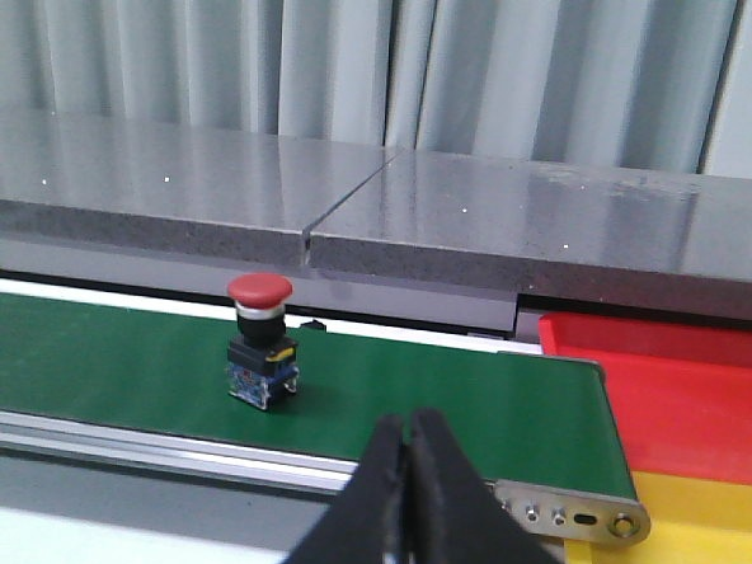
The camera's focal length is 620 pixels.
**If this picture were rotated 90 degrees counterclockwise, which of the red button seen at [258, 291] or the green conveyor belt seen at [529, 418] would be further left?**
The red button

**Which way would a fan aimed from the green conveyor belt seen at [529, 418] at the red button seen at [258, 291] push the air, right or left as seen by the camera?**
Left

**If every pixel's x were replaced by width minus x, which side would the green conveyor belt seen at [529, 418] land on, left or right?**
Left

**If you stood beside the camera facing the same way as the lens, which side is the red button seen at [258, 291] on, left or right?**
Left

